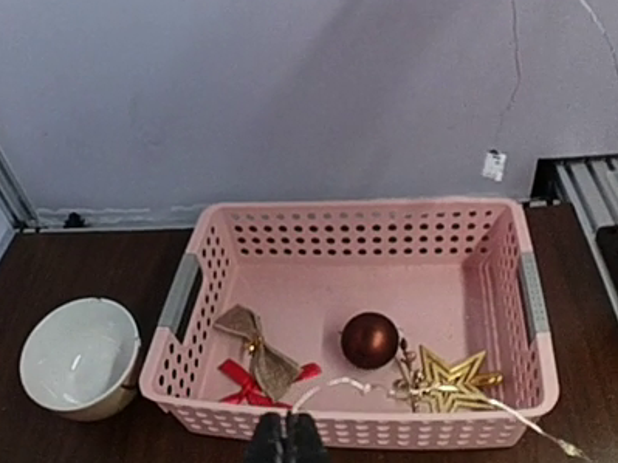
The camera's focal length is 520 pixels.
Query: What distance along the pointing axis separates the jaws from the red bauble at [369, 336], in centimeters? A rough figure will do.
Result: Estimated 25 cm.
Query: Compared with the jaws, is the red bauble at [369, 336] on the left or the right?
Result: I'd say right.
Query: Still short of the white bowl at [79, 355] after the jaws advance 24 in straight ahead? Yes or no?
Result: No
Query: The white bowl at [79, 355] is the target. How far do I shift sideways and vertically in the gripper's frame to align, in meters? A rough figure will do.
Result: It's 0.19 m left and 0.26 m down in the gripper's frame.
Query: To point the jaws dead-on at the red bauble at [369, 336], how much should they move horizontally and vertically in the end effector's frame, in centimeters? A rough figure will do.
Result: The sideways and vertical offset from the gripper's axis to the red bauble at [369, 336] is 7 cm right and 20 cm down.
